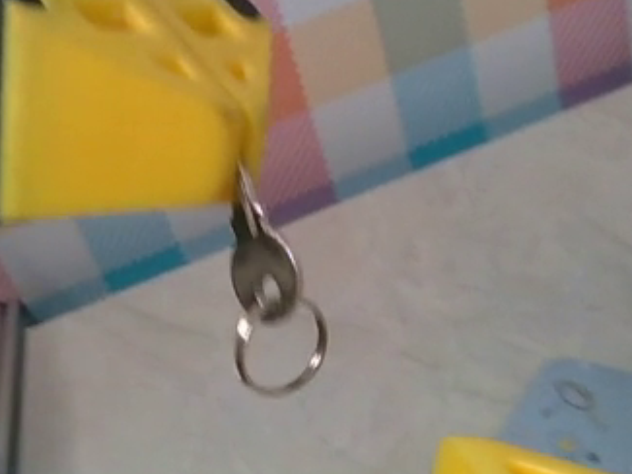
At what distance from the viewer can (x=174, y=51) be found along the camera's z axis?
0.114 meters

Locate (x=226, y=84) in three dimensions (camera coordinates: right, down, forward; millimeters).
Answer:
(-13, -23, 113)

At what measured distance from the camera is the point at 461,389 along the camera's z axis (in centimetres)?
52.2

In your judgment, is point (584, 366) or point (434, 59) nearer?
point (584, 366)

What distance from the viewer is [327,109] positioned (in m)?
0.785

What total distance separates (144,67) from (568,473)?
2.90 inches

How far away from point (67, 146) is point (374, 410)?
441 millimetres

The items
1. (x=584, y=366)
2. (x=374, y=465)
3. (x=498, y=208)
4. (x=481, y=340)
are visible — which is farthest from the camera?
(x=498, y=208)

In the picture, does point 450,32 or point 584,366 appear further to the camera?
point 450,32

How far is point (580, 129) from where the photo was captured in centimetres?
75.3

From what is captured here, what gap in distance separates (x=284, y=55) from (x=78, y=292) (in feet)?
1.075

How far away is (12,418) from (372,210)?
0.368 meters

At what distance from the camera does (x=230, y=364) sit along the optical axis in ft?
1.962

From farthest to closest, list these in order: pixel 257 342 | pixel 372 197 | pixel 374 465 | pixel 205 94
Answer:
pixel 372 197 → pixel 257 342 → pixel 374 465 → pixel 205 94

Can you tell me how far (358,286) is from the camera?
0.641m

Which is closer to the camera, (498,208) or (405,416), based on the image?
(405,416)

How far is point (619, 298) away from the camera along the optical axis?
1.824ft

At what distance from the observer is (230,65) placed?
0.120 meters

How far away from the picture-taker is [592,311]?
0.551m

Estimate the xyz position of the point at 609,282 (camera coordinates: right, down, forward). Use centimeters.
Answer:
(20.0, 3.0, 57.1)

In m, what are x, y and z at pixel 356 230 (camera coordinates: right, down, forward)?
(0.035, -0.007, 0.708)

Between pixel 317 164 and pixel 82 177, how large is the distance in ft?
2.311
